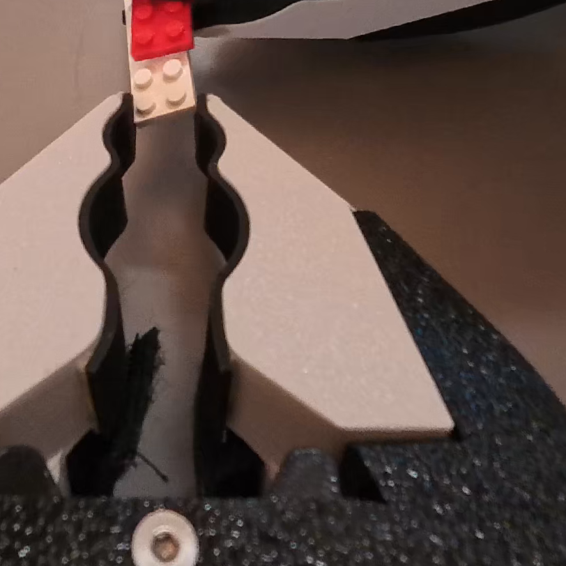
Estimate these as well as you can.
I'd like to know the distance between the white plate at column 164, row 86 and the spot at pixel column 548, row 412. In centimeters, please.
roughly 10 centimeters
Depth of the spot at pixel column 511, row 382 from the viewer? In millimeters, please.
The depth is 81 millimeters.
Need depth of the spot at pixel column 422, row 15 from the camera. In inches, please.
Close to 6 inches.
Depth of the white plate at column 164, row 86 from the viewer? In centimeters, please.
The depth is 13 centimeters.
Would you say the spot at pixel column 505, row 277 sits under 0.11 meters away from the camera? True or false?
False
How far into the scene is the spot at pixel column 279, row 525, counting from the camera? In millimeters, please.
About 59 millimeters from the camera.
